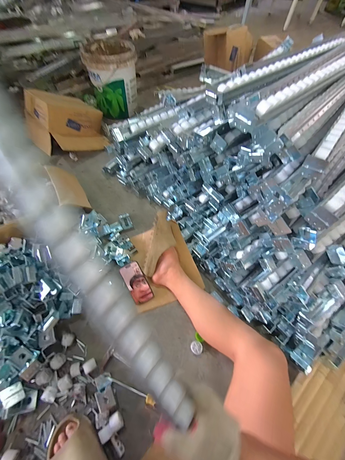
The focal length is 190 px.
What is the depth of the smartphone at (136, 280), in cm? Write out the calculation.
Edge pixels: (127, 264), (146, 302)
Real span across the line of sight ≈ 15.5 cm
Apparent span = sqrt((146 - 127)^2 + (302 - 264)^2) = 42 px
Depth = focal length * real span / apparent span = 190 * 15.5 / 42 = 70.1 cm
